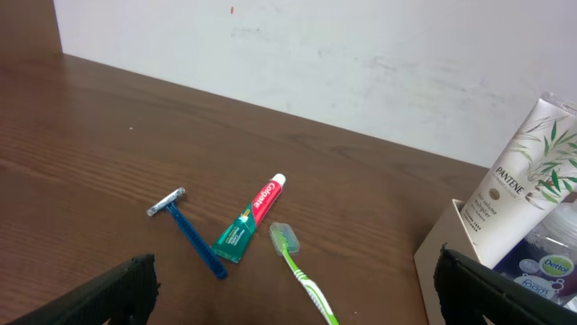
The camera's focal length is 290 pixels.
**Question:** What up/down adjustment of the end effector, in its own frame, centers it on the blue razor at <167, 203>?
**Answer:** The up/down offset of the blue razor at <167, 203> from the tool axis, in the gripper's frame, is 112 millimetres down.

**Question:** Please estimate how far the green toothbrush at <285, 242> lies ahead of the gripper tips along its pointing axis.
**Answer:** 173 millimetres ahead.

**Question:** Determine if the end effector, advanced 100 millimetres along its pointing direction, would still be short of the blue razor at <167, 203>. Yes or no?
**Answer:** Yes

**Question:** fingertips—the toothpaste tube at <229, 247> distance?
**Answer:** roughly 212 millimetres

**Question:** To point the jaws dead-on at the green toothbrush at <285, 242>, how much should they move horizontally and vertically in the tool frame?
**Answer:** In the gripper's own frame, pointing the fingers straight at the green toothbrush at <285, 242> calls for a shift of 5 millimetres to the left and 142 millimetres down.

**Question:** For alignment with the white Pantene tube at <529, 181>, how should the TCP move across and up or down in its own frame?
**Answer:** Move the gripper 185 millimetres to the right and 38 millimetres down.

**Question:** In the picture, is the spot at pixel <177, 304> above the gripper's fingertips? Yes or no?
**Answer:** No.

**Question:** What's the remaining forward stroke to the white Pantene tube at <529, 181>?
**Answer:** About 124 millimetres.

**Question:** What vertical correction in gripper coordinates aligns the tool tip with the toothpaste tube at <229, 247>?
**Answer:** The TCP, moving up or down in the gripper frame to center on the toothpaste tube at <229, 247>, needs to go 133 millimetres down.

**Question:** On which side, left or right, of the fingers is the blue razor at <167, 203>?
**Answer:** Left!

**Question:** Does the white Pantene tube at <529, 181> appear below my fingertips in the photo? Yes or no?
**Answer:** No.

